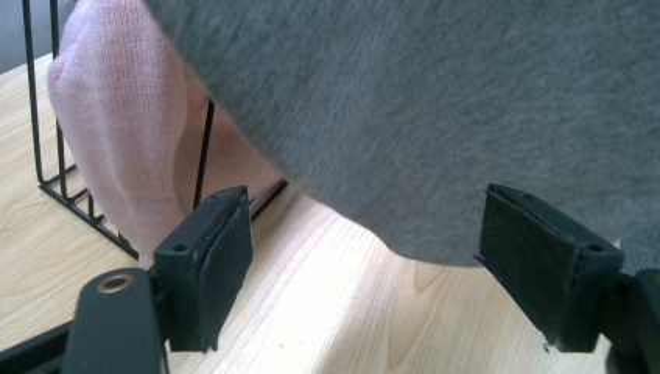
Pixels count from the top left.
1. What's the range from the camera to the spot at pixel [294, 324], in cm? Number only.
21.8
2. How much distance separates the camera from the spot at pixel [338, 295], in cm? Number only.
23.3
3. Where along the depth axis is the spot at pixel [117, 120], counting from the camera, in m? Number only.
0.127
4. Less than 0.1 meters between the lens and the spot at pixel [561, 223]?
yes
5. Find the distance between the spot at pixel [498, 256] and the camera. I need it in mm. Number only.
89
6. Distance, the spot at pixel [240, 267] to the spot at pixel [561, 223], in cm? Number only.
7.7
